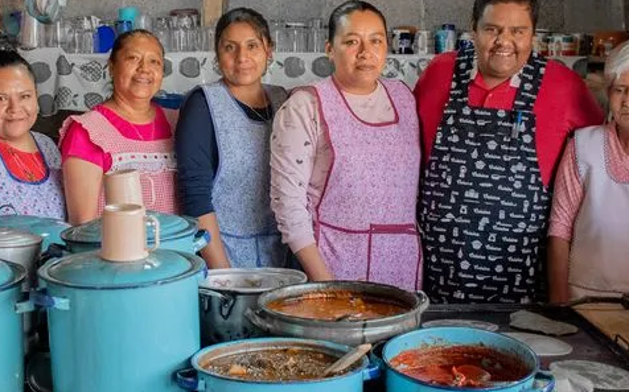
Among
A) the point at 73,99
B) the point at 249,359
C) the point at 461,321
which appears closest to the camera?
the point at 249,359

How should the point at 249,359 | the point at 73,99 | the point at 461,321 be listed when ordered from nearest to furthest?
1. the point at 249,359
2. the point at 461,321
3. the point at 73,99

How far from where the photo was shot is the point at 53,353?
68.7 inches

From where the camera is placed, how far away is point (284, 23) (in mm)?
5055

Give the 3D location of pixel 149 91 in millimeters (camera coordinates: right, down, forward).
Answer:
(-519, -328, 2946)

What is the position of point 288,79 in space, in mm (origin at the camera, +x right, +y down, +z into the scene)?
(-128, -573, 4641)

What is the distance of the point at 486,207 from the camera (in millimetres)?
2860

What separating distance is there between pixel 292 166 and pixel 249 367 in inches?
40.5

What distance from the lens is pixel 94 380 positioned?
1.72 meters

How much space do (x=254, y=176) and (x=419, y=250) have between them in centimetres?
57

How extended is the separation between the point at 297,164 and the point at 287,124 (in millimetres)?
121

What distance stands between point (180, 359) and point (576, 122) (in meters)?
1.69

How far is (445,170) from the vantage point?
289cm

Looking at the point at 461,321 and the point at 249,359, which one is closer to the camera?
the point at 249,359

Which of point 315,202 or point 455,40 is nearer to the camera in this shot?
point 315,202

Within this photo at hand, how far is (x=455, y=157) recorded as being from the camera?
9.47ft

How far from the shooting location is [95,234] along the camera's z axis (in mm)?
2004

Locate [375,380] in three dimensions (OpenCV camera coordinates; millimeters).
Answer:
(129, 389, 1950)

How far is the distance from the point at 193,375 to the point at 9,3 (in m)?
4.09

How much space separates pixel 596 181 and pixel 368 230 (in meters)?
0.69

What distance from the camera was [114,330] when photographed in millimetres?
1678

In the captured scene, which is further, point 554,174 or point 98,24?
point 98,24

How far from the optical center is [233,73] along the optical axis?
9.63 feet
